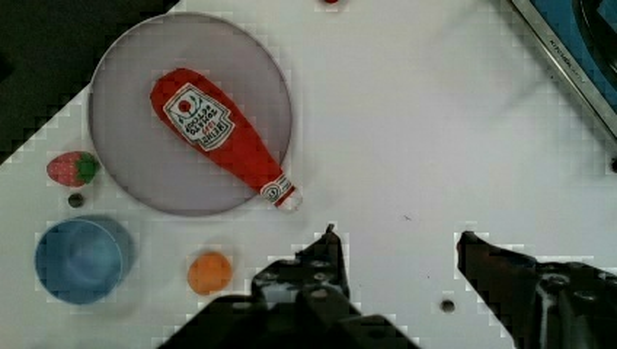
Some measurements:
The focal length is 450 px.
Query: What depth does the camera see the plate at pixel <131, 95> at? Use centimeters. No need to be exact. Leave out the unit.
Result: 53
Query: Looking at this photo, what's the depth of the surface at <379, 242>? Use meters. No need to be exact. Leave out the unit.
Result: 0.54
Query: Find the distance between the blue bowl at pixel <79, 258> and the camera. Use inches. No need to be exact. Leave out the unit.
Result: 21
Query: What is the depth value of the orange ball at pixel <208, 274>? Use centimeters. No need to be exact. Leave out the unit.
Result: 52
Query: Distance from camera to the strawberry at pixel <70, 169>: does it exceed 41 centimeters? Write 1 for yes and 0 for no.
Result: 1
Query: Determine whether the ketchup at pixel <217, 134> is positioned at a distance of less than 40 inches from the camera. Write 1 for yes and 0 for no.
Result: 1
